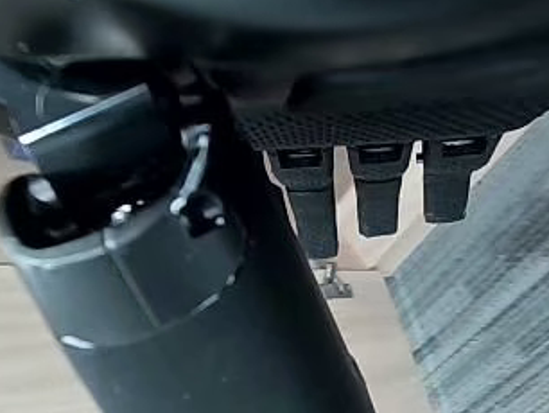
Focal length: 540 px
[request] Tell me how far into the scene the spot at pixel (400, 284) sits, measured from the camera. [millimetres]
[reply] 763 mm
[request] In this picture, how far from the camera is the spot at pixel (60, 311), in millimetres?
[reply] 59 mm
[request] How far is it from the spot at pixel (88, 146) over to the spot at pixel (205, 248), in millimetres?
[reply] 17 mm
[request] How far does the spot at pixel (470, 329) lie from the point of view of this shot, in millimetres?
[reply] 691 mm
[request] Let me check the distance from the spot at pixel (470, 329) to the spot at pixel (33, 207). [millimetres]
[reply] 708 mm
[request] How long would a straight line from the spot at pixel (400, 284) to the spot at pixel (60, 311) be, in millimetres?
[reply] 741 mm
